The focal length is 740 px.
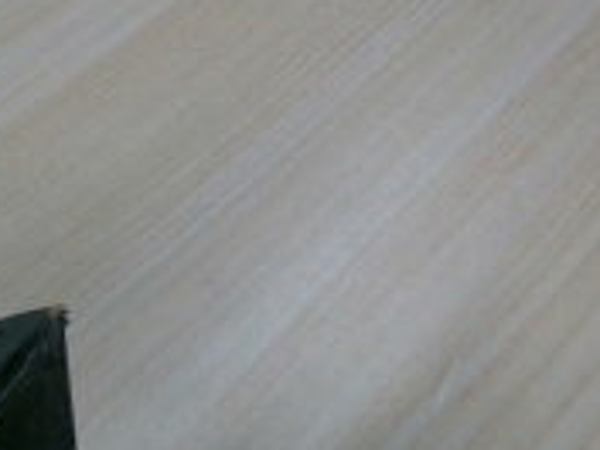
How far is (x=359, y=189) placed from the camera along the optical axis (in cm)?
16.5

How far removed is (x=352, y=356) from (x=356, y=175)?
0.044 meters

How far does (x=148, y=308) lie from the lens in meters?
0.149

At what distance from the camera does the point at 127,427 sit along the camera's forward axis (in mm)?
136

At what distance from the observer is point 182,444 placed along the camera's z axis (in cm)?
13.4

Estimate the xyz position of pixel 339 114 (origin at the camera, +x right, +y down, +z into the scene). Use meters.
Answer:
(0.009, -0.026, 0.177)

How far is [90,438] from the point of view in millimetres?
135

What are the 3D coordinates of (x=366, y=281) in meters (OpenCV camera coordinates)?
(0.014, 0.012, 0.153)

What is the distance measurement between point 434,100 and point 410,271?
0.047 meters

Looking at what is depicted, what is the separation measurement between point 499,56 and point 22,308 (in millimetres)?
126

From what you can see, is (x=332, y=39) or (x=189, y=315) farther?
(x=332, y=39)

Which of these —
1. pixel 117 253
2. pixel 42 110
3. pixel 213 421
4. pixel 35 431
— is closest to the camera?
pixel 35 431

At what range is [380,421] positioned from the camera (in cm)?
13.6

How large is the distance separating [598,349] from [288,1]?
0.116m

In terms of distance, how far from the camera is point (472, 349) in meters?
0.144

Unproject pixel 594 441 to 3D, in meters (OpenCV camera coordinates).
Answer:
(0.054, 0.040, 0.134)

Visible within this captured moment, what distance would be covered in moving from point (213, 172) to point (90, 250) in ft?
0.106

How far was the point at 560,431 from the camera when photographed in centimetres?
13.5

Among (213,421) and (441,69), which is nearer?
(213,421)

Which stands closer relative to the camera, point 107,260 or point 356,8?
point 107,260

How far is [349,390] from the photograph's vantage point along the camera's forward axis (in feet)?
0.458

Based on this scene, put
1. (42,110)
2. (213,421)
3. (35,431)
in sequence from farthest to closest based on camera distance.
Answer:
(42,110), (213,421), (35,431)

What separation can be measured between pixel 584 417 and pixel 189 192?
9.4 centimetres
